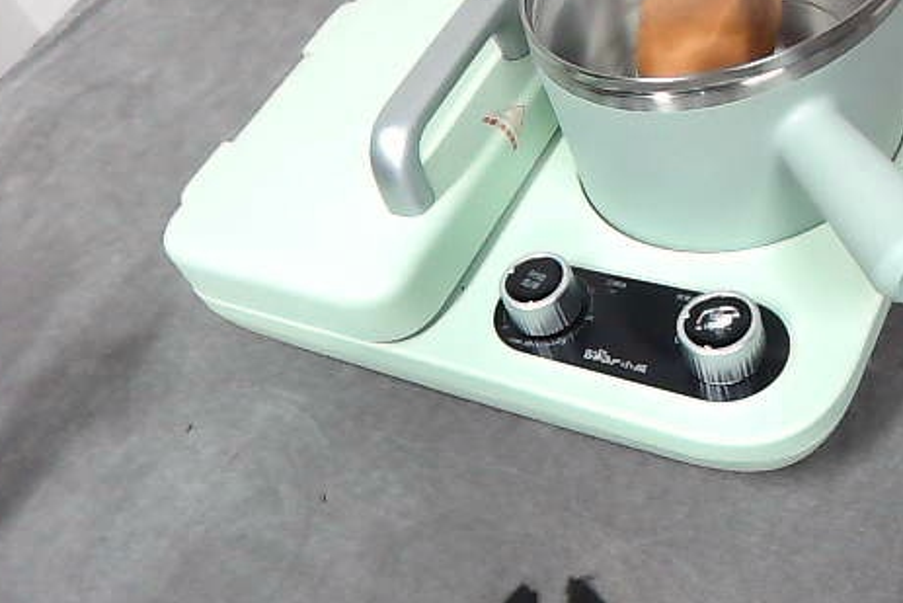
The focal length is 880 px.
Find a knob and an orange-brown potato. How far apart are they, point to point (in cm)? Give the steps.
Knob: pixel (720, 328), depth ≈ 34.6 cm
Orange-brown potato: pixel (712, 14), depth ≈ 35.3 cm
Gap in the image plane ≈ 12.6 cm
Depth gap = 35.3 − 34.6 = 0.7 cm
Total distance = √(gap in the image plane² + depth gap²) = √(12.6² + 0.7²) = 12.6 cm
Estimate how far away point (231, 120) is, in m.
0.669
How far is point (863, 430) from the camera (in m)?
0.383
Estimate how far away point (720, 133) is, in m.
0.330
